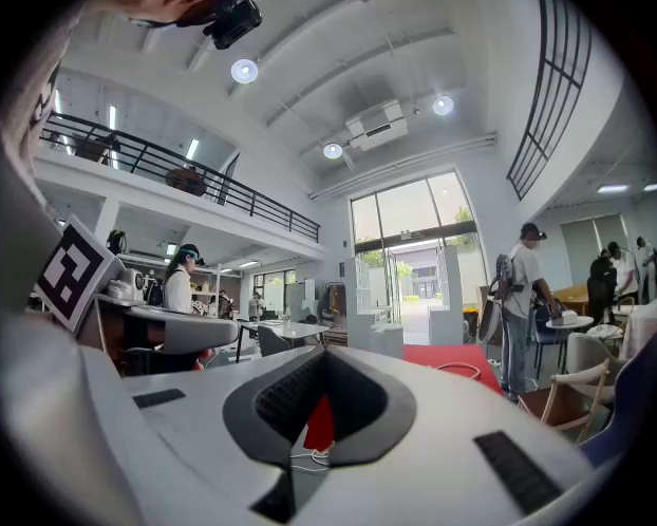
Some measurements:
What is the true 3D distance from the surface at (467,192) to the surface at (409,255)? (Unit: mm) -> Roughly 2334 mm.
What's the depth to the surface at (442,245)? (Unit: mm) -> Approximately 3708 mm.
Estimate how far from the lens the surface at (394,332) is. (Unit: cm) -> Its depth is about 64.0 cm.
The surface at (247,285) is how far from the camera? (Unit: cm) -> Its depth is about 667.9 cm.
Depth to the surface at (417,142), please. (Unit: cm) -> Maybe 363.3 cm.
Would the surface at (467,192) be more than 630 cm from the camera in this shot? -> no
